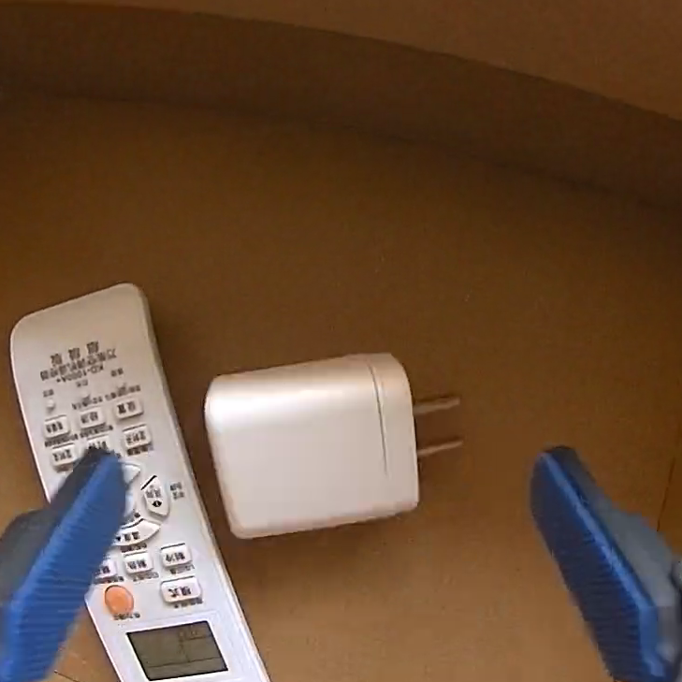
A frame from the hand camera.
Once the image is turned upside down by a half-turn rotation, is the white plug-in charger on the left or right of the white remote control?
left
If this photo were printed on thin paper and viewed through the back against a light, would the white plug-in charger appear to the right or left of the white remote control?
left
